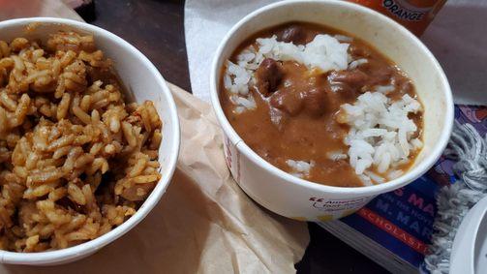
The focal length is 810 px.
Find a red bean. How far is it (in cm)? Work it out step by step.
Pixel: (268, 76)
Edges: (263, 95), (272, 59)
Size in pixels = sqrt((272 - 263)^2 + (95 - 59)^2) = 37 px
Real size: about 1.5 cm
Distance from the camera = focal length * real size / size in pixels = 810 * 1.5 / 37 = 32.8 cm
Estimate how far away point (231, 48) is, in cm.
34.1
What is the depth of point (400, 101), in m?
0.335
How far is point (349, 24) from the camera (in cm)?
35.0
